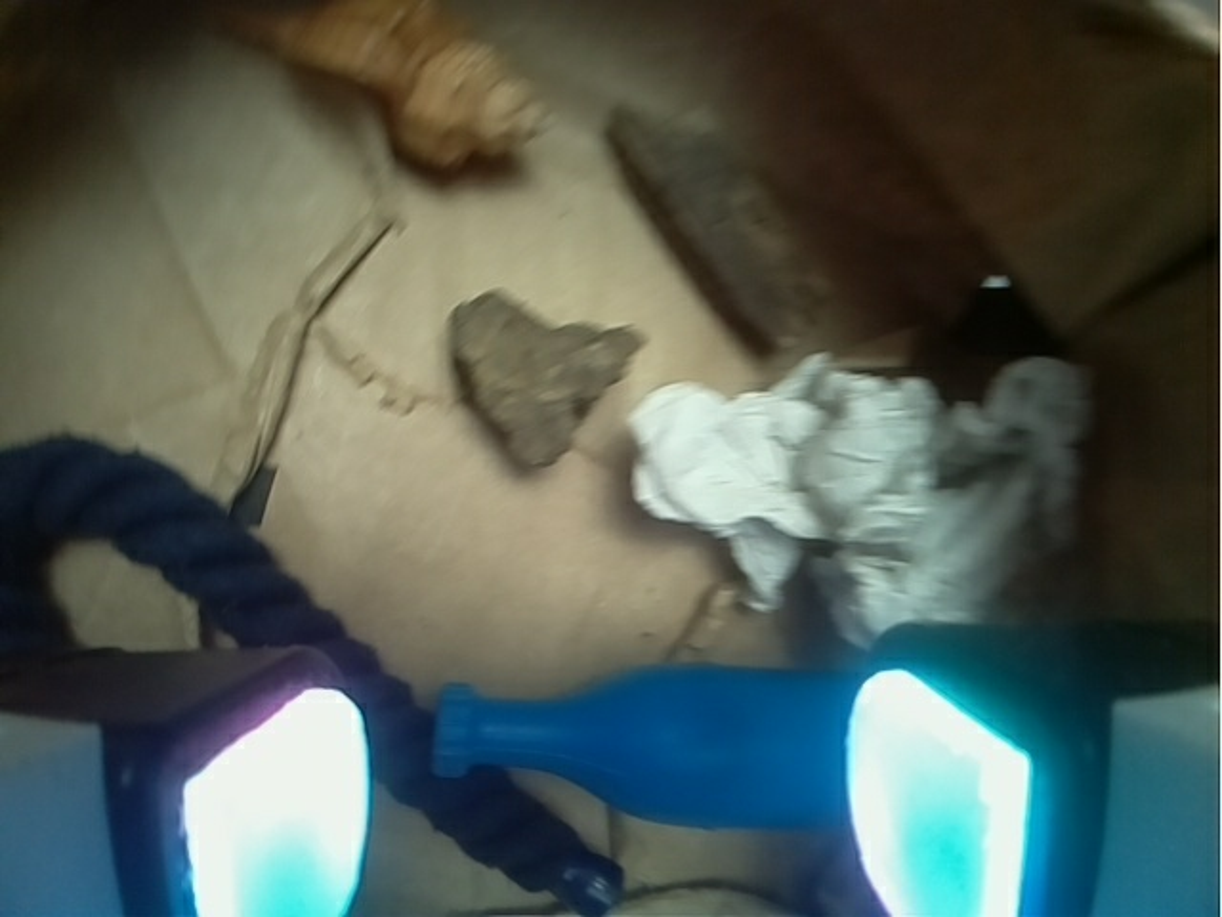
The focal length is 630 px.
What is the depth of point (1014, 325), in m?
0.145
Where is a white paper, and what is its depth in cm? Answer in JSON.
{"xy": [841, 476], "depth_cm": 12.1}
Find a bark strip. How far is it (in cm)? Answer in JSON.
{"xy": [718, 190], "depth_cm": 14.4}
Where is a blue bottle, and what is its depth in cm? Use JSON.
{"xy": [669, 747], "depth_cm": 12.0}
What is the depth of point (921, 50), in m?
0.104
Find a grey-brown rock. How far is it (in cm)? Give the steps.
Location: (533, 375)
Edge pixels: (454, 308), (590, 407)
Apparent size = sqrt((590 - 454)**2 + (407 - 308)**2) = 168 px
True size ~ 3.4 cm
Depth = focal length * true size / apparent size = 630 * 3.4 / 168 = 12.8 cm
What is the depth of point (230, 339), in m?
0.133
